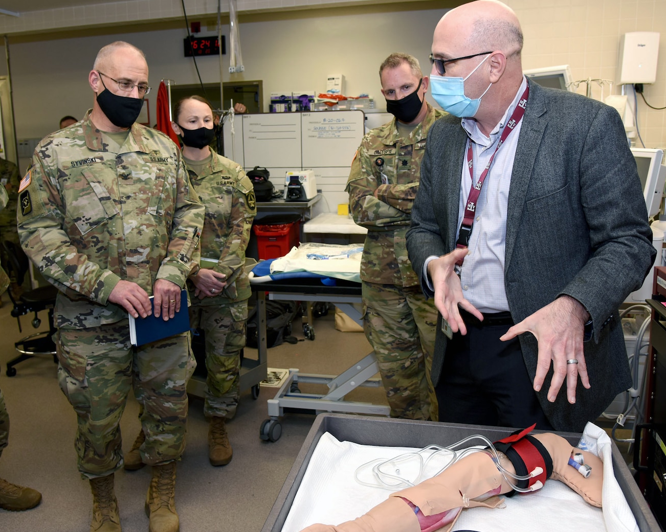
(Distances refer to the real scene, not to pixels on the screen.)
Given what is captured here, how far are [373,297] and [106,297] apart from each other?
117 centimetres

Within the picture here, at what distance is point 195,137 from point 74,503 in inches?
67.7

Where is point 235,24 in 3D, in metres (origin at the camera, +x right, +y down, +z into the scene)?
(-0.76, -1.87, 4.07)

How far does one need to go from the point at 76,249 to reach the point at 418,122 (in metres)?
1.53

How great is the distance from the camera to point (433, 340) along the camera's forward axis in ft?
7.58

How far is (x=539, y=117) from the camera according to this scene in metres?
1.18

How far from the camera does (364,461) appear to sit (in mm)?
1052

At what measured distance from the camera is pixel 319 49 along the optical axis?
624cm

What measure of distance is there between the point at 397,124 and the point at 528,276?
147 centimetres

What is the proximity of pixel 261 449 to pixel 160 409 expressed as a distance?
0.81 metres

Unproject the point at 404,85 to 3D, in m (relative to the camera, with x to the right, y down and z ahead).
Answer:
(0.31, -0.78, 2.28)

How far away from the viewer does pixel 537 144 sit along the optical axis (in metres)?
1.16

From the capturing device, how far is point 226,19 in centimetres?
594

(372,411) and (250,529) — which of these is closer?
(250,529)

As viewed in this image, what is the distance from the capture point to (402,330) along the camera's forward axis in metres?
2.42

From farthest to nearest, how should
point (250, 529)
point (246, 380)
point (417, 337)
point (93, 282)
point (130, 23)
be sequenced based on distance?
1. point (130, 23)
2. point (246, 380)
3. point (417, 337)
4. point (250, 529)
5. point (93, 282)

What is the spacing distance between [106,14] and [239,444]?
507 centimetres

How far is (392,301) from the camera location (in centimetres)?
241

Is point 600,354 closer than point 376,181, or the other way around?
point 600,354

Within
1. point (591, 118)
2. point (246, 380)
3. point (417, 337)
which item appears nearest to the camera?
point (591, 118)

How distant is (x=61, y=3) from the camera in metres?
5.63

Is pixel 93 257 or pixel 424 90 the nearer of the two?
pixel 93 257

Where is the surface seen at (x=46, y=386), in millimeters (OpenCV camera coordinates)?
(-1897, 797, 3486)
